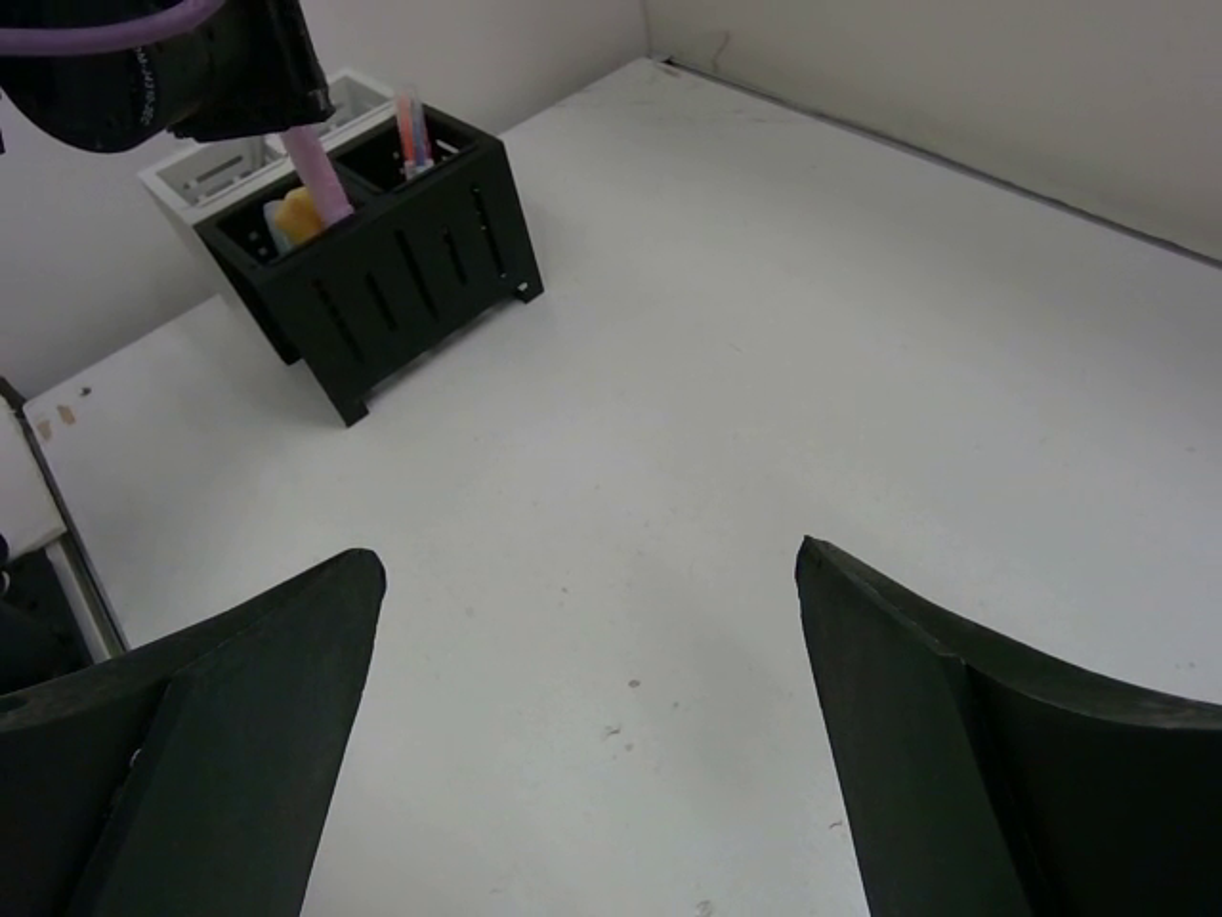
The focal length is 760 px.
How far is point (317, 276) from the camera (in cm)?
46.1
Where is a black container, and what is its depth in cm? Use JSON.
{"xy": [434, 249], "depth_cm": 51.1}
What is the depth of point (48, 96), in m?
0.27
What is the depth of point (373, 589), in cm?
14.4
